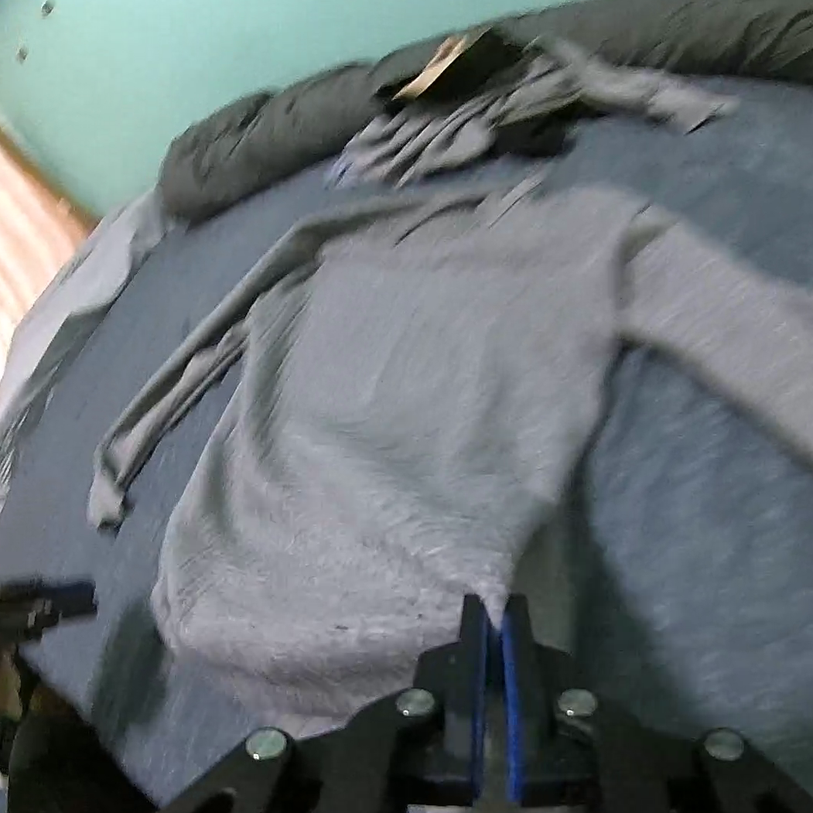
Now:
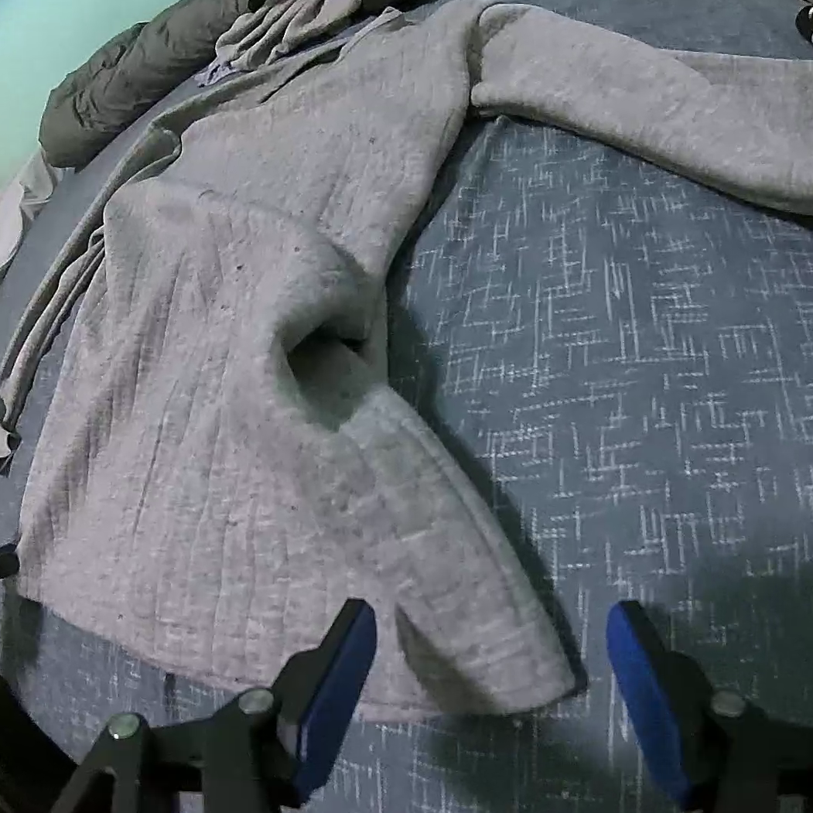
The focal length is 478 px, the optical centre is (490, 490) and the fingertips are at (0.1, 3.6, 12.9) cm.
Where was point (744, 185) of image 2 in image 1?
out of view
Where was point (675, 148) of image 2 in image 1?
[786, 420]
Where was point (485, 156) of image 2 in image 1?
[634, 391]
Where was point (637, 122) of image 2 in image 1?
[760, 387]
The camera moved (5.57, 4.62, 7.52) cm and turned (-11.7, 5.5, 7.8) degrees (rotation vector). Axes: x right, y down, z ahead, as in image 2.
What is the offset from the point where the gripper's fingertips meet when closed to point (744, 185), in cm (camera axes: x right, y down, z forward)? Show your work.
Match in image 1: out of view, so can't triangulate
Depth by eye ≈ 15.3 cm
Right of the camera ≈ 11.0 cm
Down from the camera ≈ -13.2 cm
From the fingertips = (right, down, depth) - fingertips = (11.0, -13.2, 15.3) - (0.1, 3.6, 12.9) = (10.9, -16.8, 2.4) cm
Between the fingers? no
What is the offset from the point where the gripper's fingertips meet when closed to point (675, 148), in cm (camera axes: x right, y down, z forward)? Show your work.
Match in image 1: (786, 420)
Lens distortion: too large to triangulate
Depth by eye ≈ 16.7 cm
Right of the camera ≈ 8.6 cm
Down from the camera ≈ -15.8 cm
From the fingertips = (right, down, depth) - fingertips = (8.6, -15.8, 16.7) - (0.1, 3.6, 12.9) = (8.5, -19.4, 3.8) cm
Between the fingers? no
